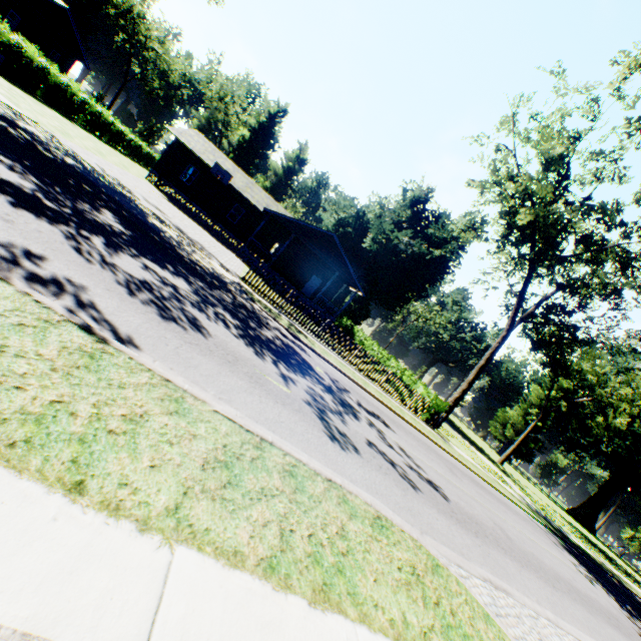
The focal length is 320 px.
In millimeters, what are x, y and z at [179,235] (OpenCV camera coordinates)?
(-6414, -3858, 14609)

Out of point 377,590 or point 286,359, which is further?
point 286,359

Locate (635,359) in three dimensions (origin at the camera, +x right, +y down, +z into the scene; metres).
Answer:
(57.43, 7.03, 58.44)

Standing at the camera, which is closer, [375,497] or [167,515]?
[167,515]

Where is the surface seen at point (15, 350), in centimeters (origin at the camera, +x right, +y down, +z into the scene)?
(-256, 25, 269)

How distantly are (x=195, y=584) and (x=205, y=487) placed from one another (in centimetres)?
83

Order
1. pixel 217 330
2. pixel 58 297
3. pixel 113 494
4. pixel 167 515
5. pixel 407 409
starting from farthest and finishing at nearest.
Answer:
pixel 407 409 → pixel 217 330 → pixel 58 297 → pixel 167 515 → pixel 113 494

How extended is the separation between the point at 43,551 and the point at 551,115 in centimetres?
2909

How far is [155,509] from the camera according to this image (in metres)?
2.37

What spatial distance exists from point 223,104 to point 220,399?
89.0 metres

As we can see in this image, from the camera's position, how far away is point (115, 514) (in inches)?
84.3

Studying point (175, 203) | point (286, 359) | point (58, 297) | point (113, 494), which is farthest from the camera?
point (175, 203)

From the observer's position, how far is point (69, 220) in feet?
21.1

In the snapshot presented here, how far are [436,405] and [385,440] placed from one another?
1292cm

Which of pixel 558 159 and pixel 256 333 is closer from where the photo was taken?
pixel 256 333

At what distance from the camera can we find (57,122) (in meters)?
18.2

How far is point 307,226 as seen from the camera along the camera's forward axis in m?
26.8

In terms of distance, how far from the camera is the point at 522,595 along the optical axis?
6473 mm

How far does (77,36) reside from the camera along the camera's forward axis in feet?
92.2

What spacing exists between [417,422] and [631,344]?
241 feet

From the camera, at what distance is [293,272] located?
107 feet

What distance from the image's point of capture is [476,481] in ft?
50.2

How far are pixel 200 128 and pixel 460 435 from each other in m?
85.2
